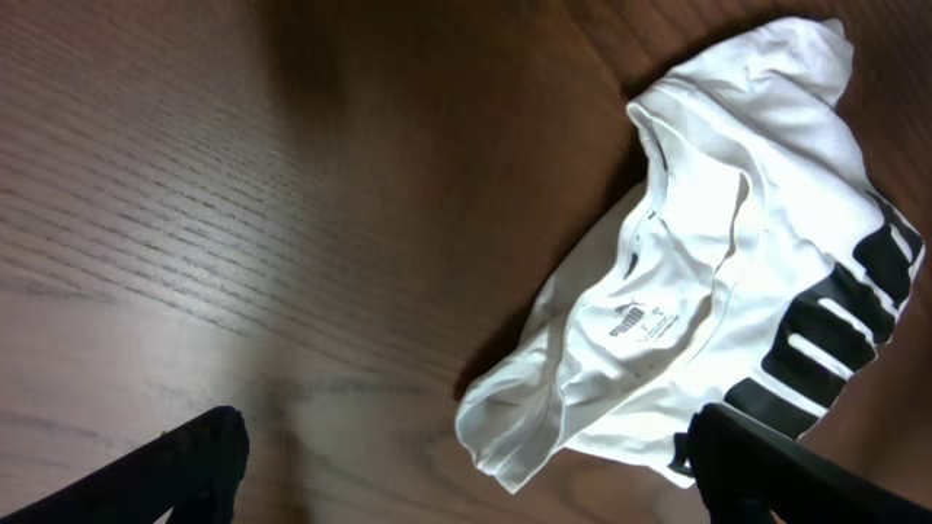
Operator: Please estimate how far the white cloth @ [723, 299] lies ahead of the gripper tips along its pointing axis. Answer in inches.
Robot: The gripper's remaining advance to be level with the white cloth @ [723, 299] is 6 inches.
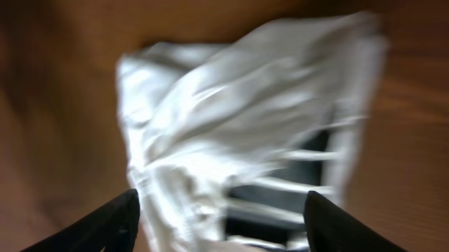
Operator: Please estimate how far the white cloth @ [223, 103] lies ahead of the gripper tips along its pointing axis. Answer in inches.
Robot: The gripper's remaining advance to be level with the white cloth @ [223, 103] is 4 inches.
